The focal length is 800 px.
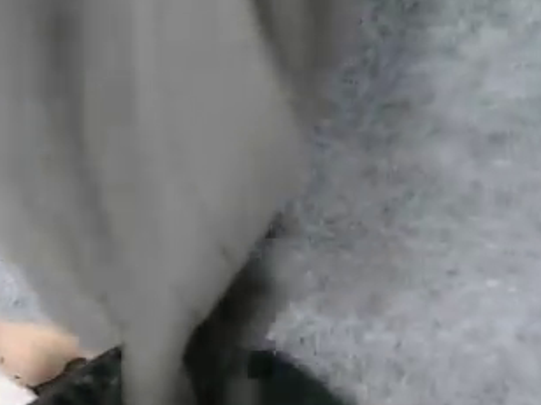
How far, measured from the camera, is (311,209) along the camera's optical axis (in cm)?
18.9

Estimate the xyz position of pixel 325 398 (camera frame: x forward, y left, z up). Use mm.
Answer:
(120, -8, -30)

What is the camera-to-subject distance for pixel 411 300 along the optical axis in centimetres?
19.9

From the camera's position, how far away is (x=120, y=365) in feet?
0.413

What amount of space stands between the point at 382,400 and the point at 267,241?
59 mm

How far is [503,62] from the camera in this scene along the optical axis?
0.541ft

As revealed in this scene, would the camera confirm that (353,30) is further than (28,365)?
No

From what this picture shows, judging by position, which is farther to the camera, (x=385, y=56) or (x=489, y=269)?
(x=489, y=269)

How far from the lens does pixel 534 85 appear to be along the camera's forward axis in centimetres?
16.6

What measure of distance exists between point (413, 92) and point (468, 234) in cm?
3.8

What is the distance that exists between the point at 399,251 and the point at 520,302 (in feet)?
0.104

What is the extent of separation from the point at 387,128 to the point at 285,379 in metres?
0.070

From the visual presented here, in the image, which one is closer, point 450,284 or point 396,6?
point 396,6

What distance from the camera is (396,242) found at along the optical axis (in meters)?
0.191

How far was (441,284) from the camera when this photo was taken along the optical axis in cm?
19.6

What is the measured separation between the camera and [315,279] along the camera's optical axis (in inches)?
7.85

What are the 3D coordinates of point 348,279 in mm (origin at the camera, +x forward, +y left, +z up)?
(198, -19, -19)
